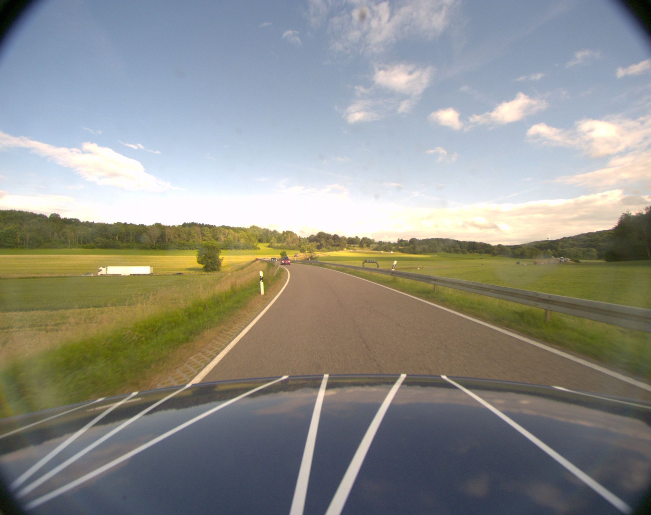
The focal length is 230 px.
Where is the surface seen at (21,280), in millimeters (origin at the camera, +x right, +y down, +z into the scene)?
(-84162, 5652, 62953)

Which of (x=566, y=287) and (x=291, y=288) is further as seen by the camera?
(x=566, y=287)

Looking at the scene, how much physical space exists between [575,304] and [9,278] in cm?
13225

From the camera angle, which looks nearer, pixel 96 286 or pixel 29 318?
pixel 29 318

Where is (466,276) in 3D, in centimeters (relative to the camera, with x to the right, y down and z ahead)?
(4035, 486, 6600)

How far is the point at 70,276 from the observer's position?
72.9 meters

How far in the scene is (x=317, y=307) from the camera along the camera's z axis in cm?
757

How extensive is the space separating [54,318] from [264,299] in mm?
27796

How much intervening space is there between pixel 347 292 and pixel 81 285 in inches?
2811

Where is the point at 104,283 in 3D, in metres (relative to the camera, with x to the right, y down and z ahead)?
(-54.82, 5.86, 56.47)

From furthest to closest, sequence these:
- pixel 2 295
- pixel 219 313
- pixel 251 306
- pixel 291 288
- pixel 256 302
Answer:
1. pixel 2 295
2. pixel 291 288
3. pixel 256 302
4. pixel 251 306
5. pixel 219 313

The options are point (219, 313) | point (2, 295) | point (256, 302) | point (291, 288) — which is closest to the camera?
point (219, 313)

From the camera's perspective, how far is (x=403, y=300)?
827cm

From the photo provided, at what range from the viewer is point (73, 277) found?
234ft

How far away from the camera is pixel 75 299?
3228 centimetres

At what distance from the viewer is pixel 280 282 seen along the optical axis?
1557 centimetres

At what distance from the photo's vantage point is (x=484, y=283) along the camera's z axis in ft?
163

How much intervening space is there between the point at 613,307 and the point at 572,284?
25.0 meters

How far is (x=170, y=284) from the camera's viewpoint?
2106 inches

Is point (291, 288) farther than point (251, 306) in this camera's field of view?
Yes

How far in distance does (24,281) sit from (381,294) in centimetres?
9556

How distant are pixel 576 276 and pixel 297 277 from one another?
7598 centimetres

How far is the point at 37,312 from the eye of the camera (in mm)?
25905
